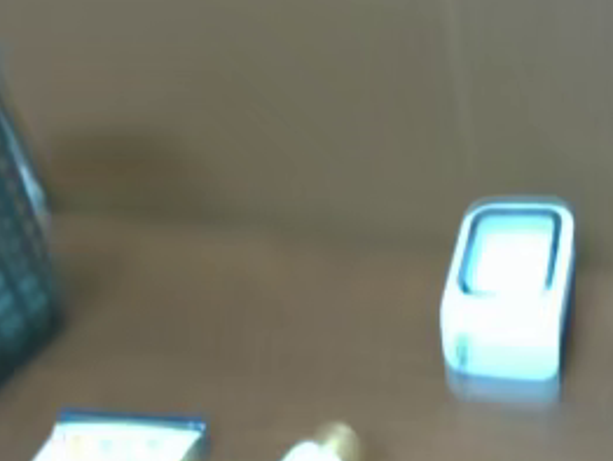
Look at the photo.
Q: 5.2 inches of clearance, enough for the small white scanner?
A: yes
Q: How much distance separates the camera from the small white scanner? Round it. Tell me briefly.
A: The small white scanner appears at a camera distance of 22 inches.
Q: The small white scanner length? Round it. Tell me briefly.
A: A ruler laid along the small white scanner would read about 6 inches.
